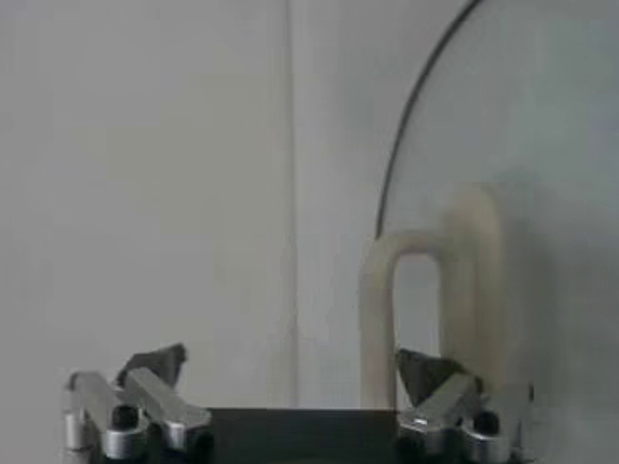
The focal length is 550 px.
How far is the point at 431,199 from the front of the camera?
0.298 meters

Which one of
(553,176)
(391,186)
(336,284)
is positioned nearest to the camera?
(553,176)

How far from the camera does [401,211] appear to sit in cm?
32.6

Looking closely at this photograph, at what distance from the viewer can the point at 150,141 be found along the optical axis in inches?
19.62

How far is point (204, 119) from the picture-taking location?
1.675ft

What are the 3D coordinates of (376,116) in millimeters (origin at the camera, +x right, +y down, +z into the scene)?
(42, -74, 351)

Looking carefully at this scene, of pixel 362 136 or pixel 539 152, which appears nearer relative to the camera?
pixel 539 152

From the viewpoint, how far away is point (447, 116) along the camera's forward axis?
0.907ft

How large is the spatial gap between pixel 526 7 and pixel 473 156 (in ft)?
0.218

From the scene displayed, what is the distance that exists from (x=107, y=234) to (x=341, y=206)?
0.222m

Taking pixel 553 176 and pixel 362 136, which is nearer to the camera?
pixel 553 176

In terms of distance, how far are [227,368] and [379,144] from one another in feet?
0.920

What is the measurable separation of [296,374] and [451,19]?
0.369 metres

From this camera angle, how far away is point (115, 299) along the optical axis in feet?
1.619

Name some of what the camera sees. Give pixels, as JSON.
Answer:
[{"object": "smooth cream-beige plastic-looking handle", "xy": [434, 306]}]

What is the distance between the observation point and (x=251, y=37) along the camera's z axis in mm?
519

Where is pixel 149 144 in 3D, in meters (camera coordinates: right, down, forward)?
(-0.149, -0.081, 0.498)

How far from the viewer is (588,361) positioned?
203 millimetres
